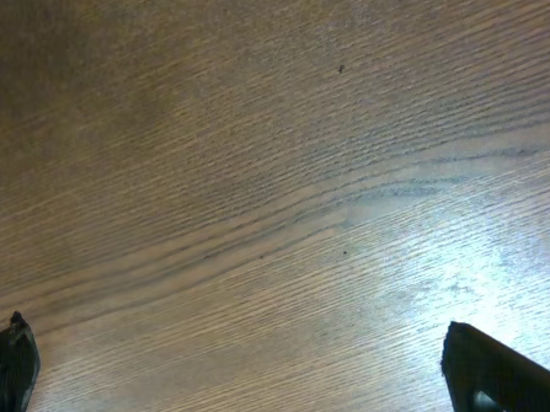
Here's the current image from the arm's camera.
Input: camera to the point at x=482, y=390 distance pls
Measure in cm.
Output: 8.6 centimetres
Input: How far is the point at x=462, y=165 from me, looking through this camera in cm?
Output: 20.6 centimetres
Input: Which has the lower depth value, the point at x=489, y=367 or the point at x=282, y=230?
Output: The point at x=489, y=367
